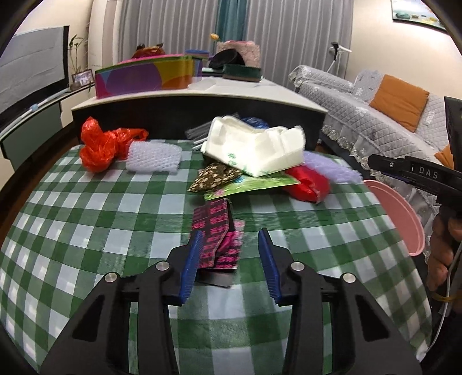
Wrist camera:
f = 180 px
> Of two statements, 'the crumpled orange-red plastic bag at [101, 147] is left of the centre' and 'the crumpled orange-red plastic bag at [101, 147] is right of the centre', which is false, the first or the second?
the second
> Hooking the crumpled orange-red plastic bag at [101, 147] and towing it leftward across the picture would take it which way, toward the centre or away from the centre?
away from the centre
